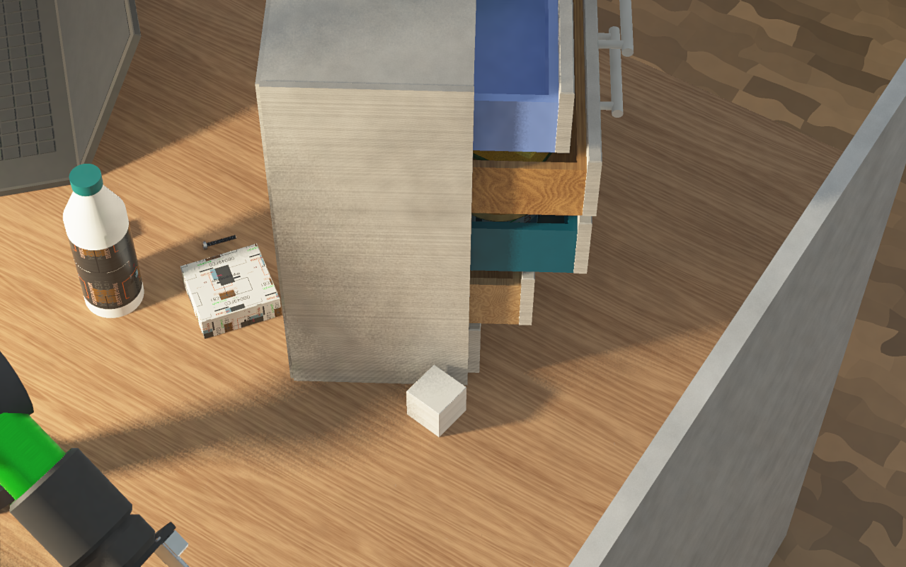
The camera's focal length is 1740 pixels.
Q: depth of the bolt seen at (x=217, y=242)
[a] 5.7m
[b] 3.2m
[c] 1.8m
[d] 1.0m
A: c
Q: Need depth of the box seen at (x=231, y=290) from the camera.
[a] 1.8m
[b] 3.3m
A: a
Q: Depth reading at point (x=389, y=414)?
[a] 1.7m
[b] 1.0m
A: a
